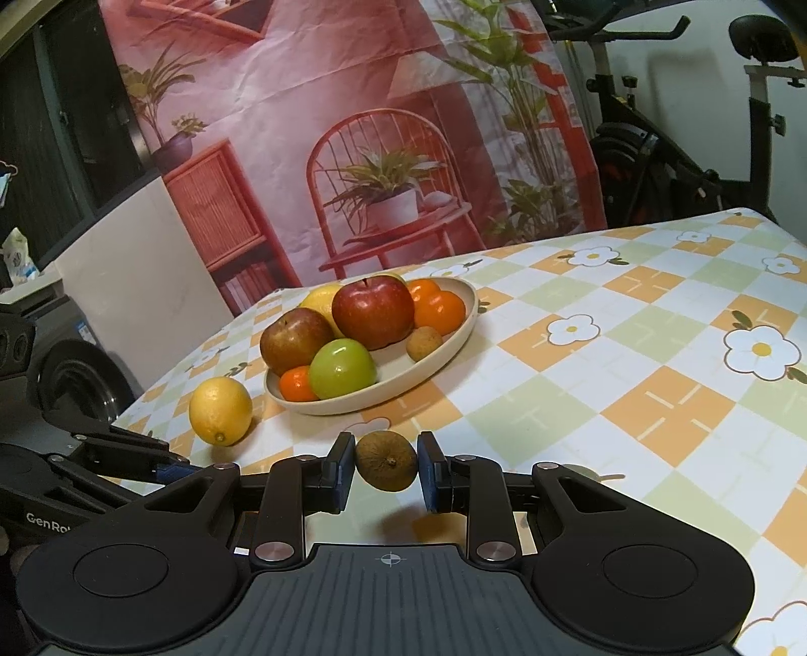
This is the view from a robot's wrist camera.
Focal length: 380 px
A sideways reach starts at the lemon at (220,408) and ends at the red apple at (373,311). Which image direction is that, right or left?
right
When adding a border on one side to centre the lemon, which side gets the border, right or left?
left
